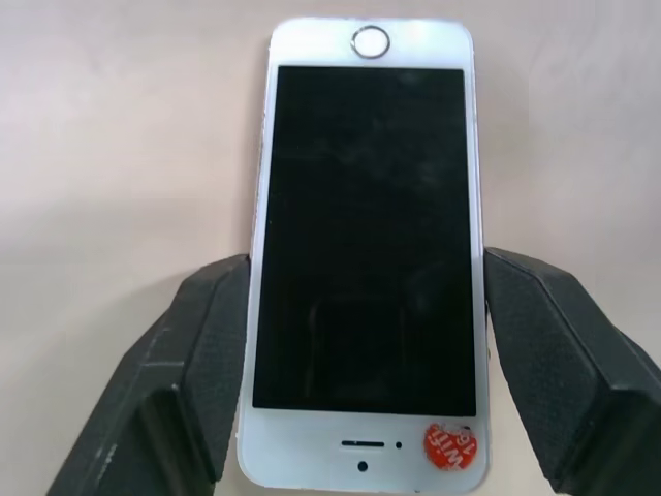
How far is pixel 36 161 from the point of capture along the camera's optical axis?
0.354 ft

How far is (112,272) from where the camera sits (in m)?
0.102

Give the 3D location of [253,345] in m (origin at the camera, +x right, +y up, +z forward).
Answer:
(-0.019, -0.023, 0.099)

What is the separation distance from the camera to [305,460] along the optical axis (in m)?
0.095

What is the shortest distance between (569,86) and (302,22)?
0.081 meters

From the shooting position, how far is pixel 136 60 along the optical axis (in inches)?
4.65

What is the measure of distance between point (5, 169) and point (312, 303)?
89 millimetres

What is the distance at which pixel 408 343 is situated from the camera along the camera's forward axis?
0.319 feet

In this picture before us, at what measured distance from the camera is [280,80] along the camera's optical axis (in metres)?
0.114

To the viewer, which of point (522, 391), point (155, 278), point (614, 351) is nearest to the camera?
point (614, 351)

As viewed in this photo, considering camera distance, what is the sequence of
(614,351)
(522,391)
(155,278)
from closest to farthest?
(614,351) → (522,391) → (155,278)

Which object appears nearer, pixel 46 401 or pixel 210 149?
pixel 46 401

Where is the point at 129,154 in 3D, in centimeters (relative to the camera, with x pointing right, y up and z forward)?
(-5.5, 2.6, 11.1)

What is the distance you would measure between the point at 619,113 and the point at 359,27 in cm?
8.1

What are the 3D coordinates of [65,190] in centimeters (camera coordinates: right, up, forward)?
(-7.0, 1.6, 10.7)

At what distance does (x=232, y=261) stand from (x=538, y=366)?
69 millimetres

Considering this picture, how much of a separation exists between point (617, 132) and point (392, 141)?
69 mm

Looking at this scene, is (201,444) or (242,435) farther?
(242,435)

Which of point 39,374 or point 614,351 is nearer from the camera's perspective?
point 614,351

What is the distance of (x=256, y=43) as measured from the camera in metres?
0.122

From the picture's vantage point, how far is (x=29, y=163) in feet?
0.353

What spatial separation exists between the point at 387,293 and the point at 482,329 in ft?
0.079

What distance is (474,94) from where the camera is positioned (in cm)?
11.3
